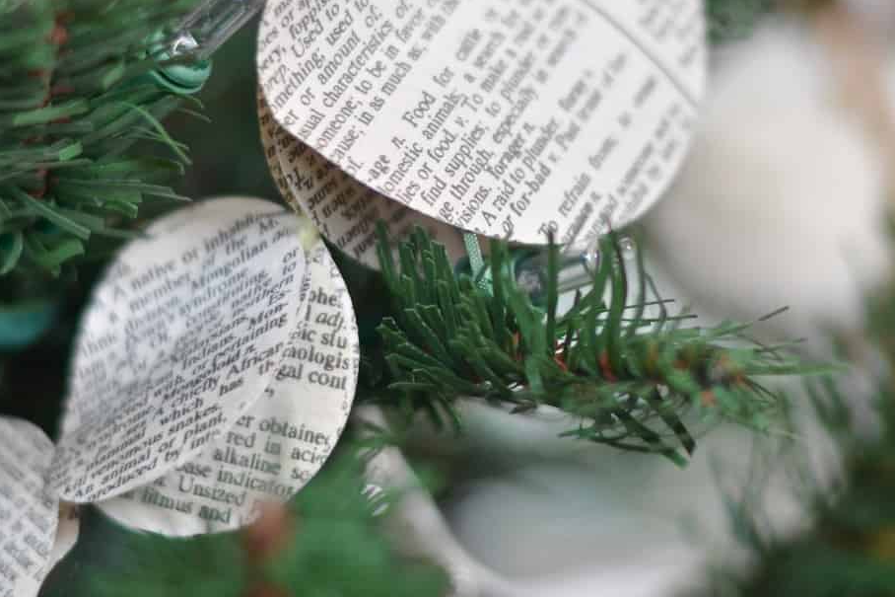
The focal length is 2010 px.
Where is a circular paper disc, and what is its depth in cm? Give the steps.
Pixel: (177, 342)
Endpoints: (67, 499), (274, 206)
Apparent span = √((274 - 67)² + (499 - 206)²) = 359 px
Actual span ≈ 4.6 cm
Distance = focal length × actual span / apparent span = 2010 × 4.6 / 359 = 25.8 cm
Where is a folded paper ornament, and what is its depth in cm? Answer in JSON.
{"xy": [478, 6], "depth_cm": 26.8}
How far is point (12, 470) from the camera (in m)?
0.26
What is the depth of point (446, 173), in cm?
25.6
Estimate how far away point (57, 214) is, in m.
0.24
